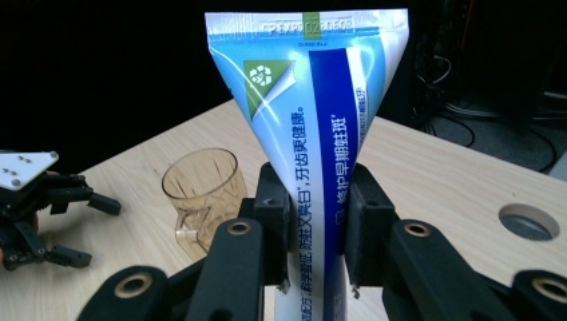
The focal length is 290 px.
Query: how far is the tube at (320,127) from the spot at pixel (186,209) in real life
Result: approx. 0.214 meters
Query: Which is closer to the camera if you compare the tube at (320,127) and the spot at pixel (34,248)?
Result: the tube at (320,127)
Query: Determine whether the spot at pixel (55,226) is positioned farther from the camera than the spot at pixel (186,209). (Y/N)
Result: Y
